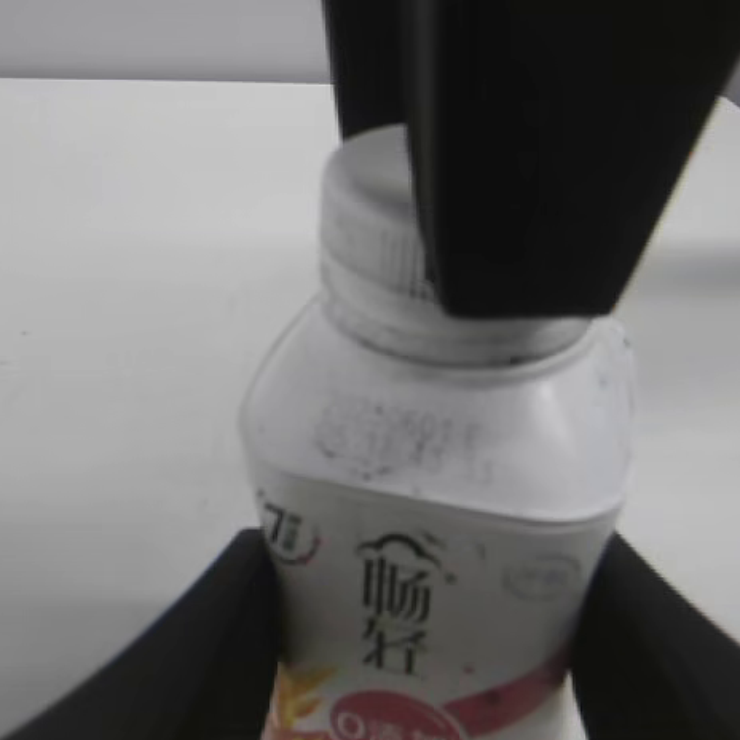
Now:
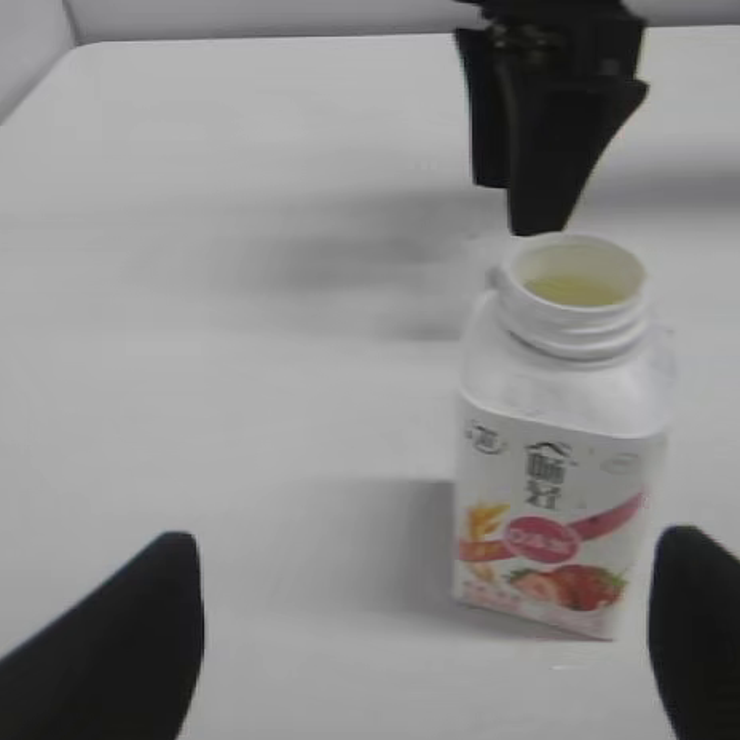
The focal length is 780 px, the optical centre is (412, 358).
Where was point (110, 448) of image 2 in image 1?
out of view
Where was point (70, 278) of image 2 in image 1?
out of view
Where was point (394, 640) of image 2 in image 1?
out of view
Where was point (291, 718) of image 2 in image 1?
out of view
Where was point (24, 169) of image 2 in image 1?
out of view
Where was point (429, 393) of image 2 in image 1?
hidden
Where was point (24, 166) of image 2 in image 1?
out of view
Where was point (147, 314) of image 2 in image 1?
out of view
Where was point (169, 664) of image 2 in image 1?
on the gripper
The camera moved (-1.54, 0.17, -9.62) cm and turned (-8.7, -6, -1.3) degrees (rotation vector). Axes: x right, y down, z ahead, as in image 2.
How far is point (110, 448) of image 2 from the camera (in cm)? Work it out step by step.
Match in image 1: out of view, so can't triangulate
Depth by eye ≈ 31.6 cm
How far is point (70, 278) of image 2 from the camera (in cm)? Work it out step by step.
Match in image 1: out of view, so can't triangulate
Depth by eye ≈ 38.7 cm
